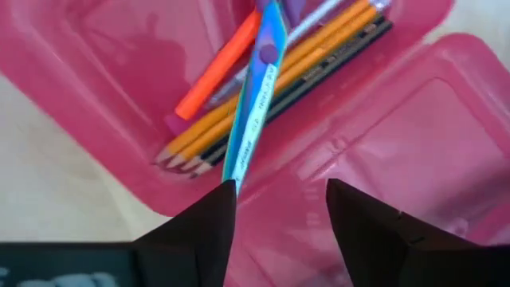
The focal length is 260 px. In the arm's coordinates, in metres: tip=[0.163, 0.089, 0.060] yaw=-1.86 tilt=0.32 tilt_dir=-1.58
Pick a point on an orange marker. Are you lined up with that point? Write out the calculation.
Orange marker: pixel (245, 35)
Where the gripper would land: (249, 154)
Offset right in the image ≈ 0.000 m
Offset up in the image ≈ 0.067 m
Image right, in the arm's axes = (cos(yaw), sin(yaw)) = (cos(-1.86), sin(-1.86)) = (-0.285, -0.958)
Image up, in the arm's axes = (-sin(yaw), cos(yaw)) = (0.958, -0.285)
Move = offset right × image right + offset up × image up = 0.000 × (-0.285, -0.958) + 0.067 × (0.958, -0.285) = (0.064, -0.019) m
Target = tip + move = (0.163, 0.089) + (0.064, -0.019) = (0.227, 0.070) m
Distance to move = √(0.064² + (-0.019)²) = 0.067 m
Lined up (within 0.02 m)? 0.067 ≥ 0.02, so no
